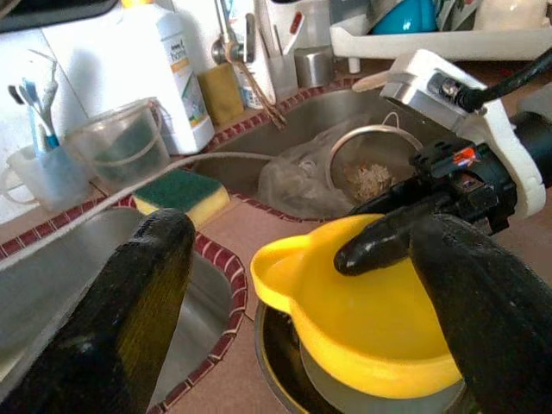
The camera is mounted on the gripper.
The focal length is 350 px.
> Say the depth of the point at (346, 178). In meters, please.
0.633 m
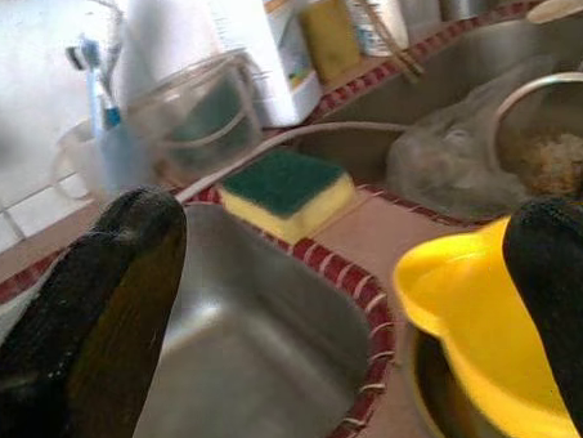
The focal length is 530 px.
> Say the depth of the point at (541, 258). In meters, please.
0.088 m
